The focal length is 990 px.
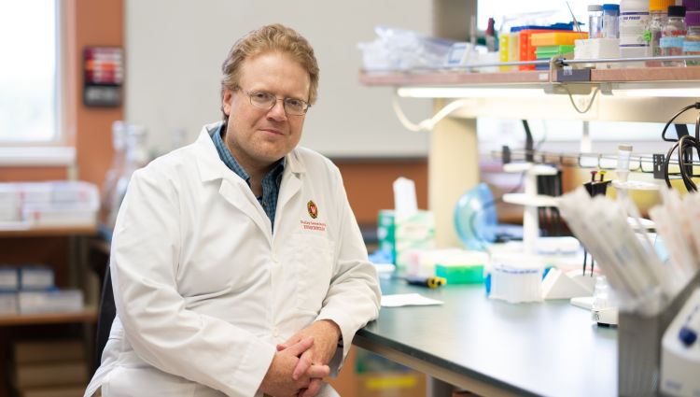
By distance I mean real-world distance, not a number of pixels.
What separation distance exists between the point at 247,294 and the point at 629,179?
1.02 metres

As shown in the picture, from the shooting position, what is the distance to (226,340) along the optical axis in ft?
6.58

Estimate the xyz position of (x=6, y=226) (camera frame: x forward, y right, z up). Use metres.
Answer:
(3.86, -1.34, -0.11)

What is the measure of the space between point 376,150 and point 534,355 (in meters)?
2.93

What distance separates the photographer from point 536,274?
2564 mm

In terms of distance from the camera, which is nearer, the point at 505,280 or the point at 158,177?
the point at 158,177

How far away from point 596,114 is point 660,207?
1013mm

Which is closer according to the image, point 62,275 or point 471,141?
point 471,141

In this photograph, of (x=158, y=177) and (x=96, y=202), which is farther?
(x=96, y=202)

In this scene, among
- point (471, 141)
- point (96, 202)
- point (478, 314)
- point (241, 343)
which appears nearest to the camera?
point (241, 343)

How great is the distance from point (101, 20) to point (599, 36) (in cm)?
264

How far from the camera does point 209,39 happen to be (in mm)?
4438

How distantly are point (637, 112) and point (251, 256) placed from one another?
107 cm

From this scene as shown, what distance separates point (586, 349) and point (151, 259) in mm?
917

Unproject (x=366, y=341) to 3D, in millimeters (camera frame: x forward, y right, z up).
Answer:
(2264, 37, -328)

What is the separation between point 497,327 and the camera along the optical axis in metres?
2.26

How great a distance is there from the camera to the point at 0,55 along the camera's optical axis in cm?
445

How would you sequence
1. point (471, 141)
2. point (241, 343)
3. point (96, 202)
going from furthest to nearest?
point (96, 202) > point (471, 141) > point (241, 343)

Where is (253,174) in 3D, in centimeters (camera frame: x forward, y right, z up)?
(231, -23, 6)

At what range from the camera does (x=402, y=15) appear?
4.90 metres

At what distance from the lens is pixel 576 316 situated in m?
2.38

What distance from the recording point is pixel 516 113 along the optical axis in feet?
9.61

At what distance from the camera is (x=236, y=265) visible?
83.6 inches
